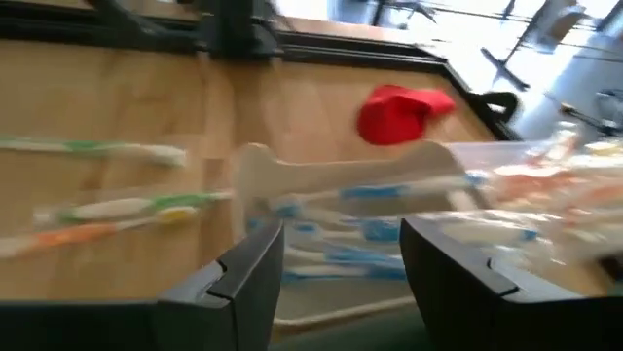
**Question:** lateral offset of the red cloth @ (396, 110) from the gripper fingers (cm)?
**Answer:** 9.2 cm to the right

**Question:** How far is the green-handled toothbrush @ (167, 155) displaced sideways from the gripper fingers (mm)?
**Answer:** 165 mm to the left

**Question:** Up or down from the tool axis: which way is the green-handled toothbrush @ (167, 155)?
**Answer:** down

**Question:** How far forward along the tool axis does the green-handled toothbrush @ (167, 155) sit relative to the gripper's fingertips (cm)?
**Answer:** 21.0 cm

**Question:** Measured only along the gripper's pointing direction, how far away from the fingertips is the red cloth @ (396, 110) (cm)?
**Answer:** 32.1 cm

